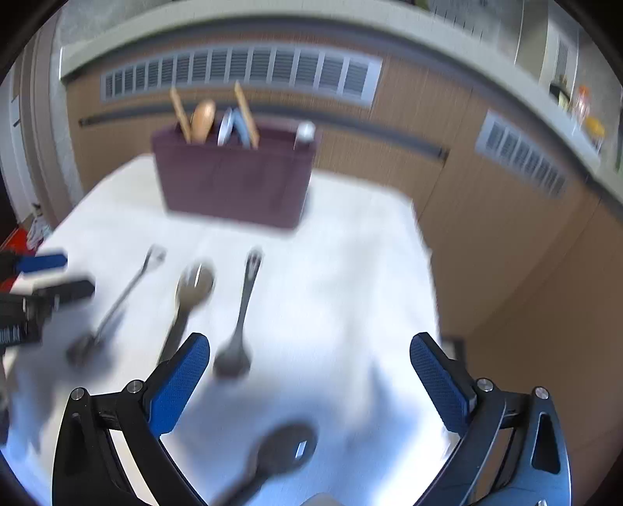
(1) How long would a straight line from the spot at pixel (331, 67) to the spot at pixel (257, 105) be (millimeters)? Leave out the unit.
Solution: 137
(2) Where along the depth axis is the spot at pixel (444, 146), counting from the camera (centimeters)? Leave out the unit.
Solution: 32.5
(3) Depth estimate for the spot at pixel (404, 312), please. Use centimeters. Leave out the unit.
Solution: 21.7
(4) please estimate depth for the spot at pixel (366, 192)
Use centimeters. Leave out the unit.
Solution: 37.3
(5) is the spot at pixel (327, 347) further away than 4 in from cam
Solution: yep
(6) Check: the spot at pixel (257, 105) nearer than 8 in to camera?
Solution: nope
